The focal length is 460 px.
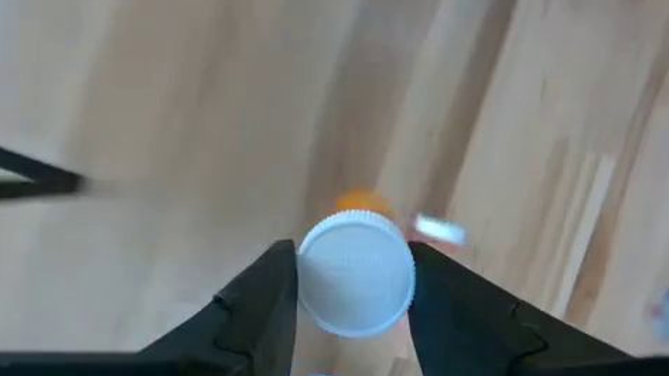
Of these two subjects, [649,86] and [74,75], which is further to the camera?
[649,86]

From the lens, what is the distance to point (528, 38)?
27.3cm

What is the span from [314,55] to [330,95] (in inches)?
0.97

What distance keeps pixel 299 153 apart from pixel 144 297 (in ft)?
0.406

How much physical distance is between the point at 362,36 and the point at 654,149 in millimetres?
188

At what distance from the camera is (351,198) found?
26.9 centimetres

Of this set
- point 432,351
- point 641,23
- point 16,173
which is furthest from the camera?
point 641,23

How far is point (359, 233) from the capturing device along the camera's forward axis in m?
0.095

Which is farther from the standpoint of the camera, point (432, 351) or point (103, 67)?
point (103, 67)

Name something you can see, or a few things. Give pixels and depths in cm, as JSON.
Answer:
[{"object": "white cap", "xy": [311, 282], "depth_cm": 9.5}]

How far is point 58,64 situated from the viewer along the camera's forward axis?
0.255 meters

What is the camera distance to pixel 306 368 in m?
0.272

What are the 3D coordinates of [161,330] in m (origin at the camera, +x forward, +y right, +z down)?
(0.265, -0.102, 0.084)

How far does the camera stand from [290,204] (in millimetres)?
268

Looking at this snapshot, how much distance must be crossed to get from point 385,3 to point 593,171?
0.523 ft

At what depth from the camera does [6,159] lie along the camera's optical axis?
0.254 meters

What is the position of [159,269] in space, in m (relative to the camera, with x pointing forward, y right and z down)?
(0.264, -0.103, 0.047)

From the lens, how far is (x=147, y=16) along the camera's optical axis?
25.8 cm
